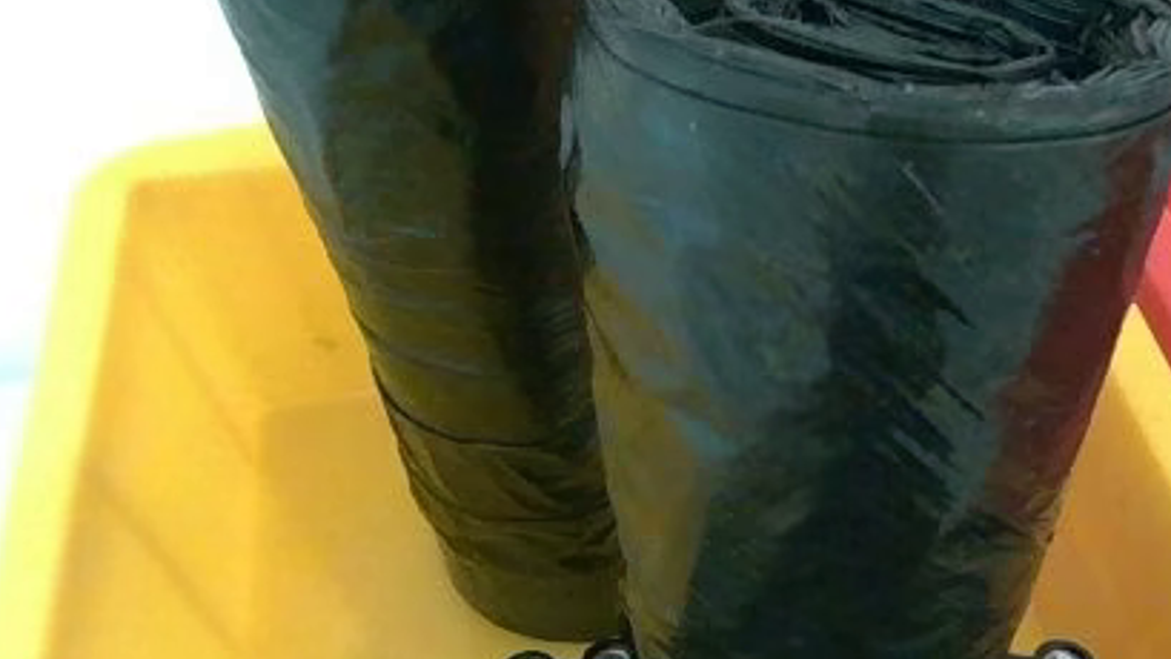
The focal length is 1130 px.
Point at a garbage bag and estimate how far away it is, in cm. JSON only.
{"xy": [880, 136], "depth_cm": 7.3}
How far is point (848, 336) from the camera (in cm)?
8.4
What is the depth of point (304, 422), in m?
0.258
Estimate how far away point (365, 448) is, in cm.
25.5
